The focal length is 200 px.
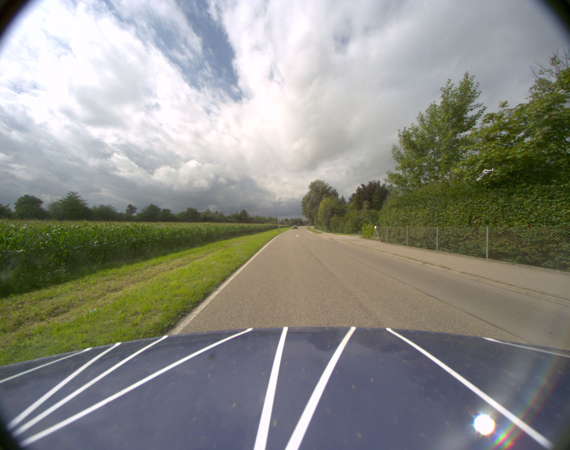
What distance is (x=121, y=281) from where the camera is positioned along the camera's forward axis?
672cm

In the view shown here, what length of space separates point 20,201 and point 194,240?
8788 centimetres

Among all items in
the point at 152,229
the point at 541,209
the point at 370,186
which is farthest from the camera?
the point at 370,186

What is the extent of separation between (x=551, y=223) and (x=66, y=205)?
365 feet

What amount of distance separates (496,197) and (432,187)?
13.2 ft

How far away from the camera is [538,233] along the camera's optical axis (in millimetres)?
6111

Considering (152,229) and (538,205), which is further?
(152,229)

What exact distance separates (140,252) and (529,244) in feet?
56.6

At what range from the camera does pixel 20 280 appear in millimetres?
5955

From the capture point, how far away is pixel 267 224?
210 ft

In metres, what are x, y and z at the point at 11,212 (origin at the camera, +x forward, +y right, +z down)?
(59.79, -82.18, -4.47)

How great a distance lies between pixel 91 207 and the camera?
78020 millimetres

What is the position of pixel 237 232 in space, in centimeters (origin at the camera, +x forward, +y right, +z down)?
(3161, -771, 78)

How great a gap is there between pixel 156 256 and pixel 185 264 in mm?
3413

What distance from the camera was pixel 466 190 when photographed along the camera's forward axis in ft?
27.9

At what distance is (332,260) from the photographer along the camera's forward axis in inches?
361

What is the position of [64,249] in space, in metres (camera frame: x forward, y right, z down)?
(7.90, -8.73, 0.86)

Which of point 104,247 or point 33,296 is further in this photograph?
point 104,247

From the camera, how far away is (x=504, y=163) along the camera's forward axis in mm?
7112

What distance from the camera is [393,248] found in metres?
12.3

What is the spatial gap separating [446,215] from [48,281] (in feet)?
51.6

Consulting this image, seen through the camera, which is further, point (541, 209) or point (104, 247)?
point (104, 247)

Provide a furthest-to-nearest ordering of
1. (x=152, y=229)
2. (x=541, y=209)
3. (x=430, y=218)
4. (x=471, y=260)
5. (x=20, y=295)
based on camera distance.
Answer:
(x=152, y=229) > (x=430, y=218) > (x=471, y=260) > (x=541, y=209) > (x=20, y=295)
